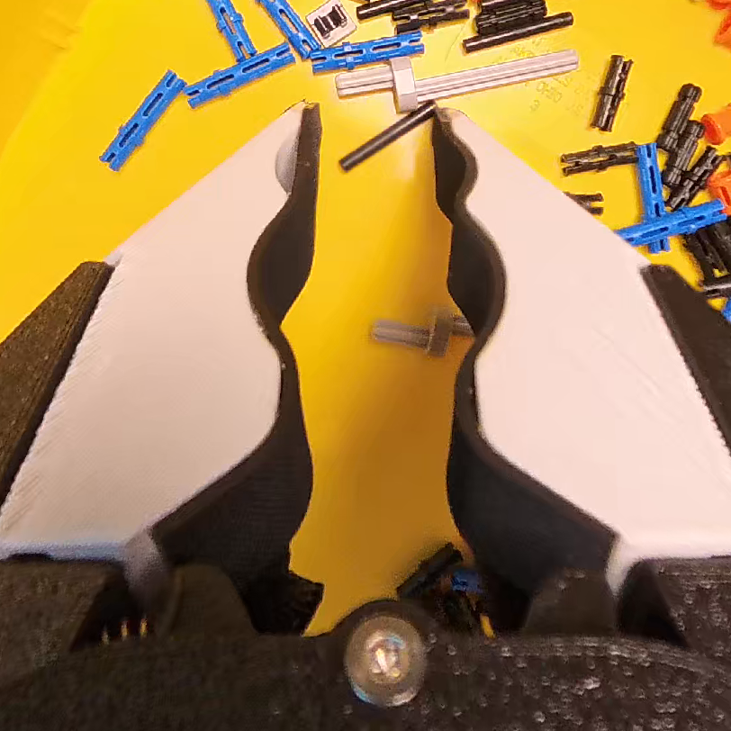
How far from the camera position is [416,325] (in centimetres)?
16.0

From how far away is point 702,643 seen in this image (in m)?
0.062

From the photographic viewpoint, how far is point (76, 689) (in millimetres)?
58

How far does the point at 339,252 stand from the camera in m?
0.155

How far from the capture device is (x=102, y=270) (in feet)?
0.310
